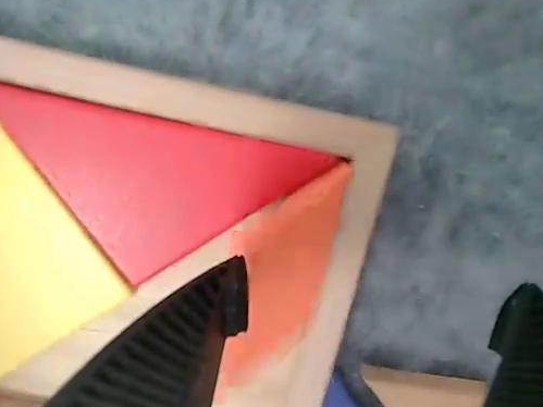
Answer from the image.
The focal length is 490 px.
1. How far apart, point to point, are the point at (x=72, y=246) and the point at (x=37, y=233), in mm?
The point at (x=72, y=246) and the point at (x=37, y=233) are 10 mm apart.
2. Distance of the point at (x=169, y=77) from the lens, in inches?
Relative to the camera, the point at (x=169, y=77) sits at a depth of 5.0 in.
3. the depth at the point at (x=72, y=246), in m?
From where the picture was taken, the point at (x=72, y=246) is about 0.143 m away.
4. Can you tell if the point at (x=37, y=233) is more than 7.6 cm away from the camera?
Yep
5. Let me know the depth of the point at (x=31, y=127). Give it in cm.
The range from the camera to the point at (x=31, y=127) is 13.3 cm.
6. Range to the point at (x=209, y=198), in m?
Relative to the camera, the point at (x=209, y=198) sits at a depth of 0.137 m.
